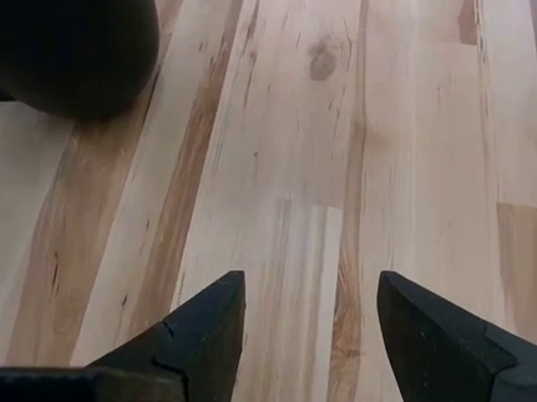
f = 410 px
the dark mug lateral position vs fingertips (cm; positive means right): -11.8
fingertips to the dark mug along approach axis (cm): 11.6
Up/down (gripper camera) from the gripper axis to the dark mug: up
